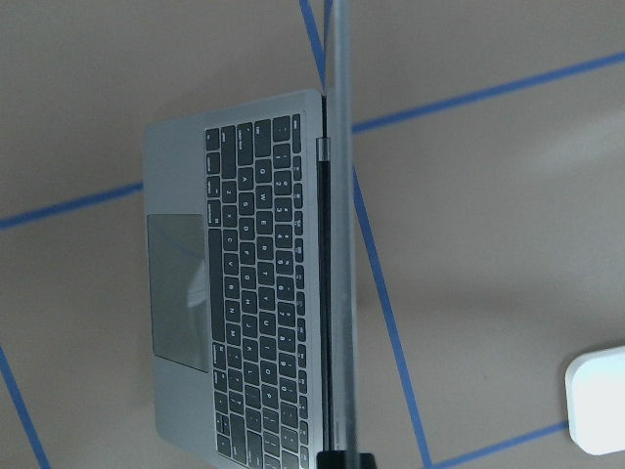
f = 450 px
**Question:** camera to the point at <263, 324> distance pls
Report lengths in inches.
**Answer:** 12.8 in

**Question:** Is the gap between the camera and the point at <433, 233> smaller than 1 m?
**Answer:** yes

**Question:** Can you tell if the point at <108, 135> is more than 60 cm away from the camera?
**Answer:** no

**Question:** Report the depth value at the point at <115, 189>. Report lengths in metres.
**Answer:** 0.456 m

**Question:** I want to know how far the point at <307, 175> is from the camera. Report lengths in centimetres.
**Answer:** 29.2 cm

